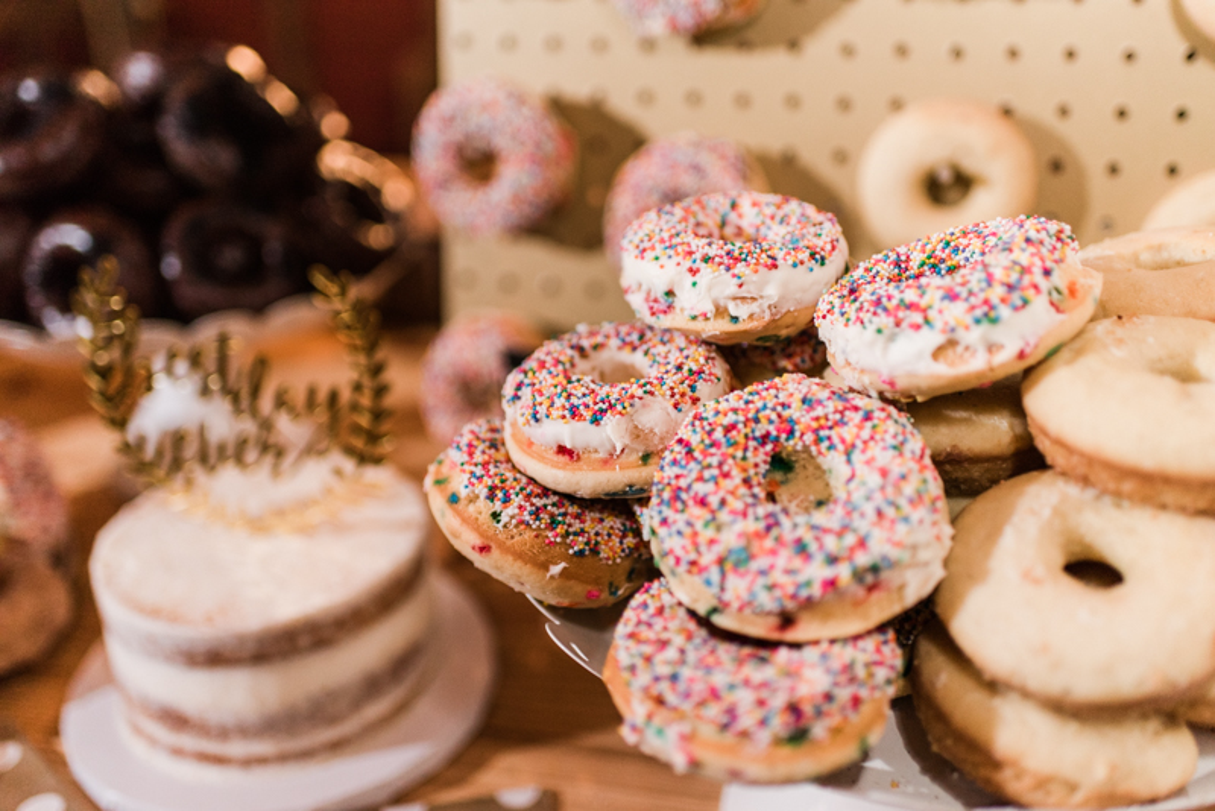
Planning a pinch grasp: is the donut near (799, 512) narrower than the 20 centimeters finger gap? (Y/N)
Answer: Y.
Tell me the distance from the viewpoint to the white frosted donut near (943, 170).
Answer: 50.8 centimeters.
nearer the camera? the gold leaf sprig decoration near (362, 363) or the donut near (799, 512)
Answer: The donut.
